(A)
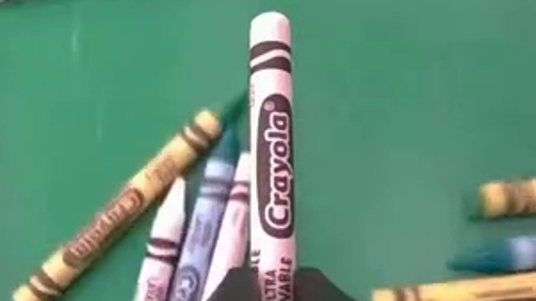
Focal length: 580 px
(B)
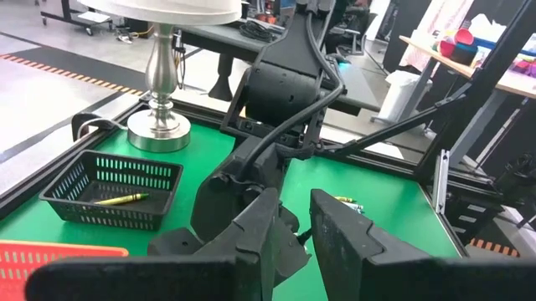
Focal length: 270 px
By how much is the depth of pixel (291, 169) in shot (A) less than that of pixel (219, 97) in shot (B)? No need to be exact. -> 2721 millimeters.
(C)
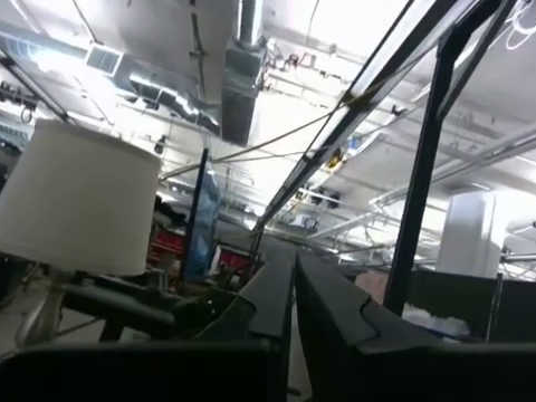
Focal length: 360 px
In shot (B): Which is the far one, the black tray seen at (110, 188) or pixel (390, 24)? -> Pixel (390, 24).
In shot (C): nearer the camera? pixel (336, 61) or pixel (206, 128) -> Pixel (336, 61).
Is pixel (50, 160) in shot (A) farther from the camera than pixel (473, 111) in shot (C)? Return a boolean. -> False
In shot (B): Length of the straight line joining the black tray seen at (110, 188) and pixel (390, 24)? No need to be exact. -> About 5385 millimeters.
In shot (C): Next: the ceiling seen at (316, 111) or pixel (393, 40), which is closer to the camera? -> Pixel (393, 40).
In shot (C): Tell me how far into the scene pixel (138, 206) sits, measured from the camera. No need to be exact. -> About 591 millimeters.
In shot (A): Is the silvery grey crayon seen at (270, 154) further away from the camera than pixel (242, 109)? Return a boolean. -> False
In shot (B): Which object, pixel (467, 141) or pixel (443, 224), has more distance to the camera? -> Pixel (467, 141).
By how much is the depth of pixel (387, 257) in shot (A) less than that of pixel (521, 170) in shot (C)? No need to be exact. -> 3820 millimeters.
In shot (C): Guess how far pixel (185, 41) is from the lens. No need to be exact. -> About 3605 millimeters.
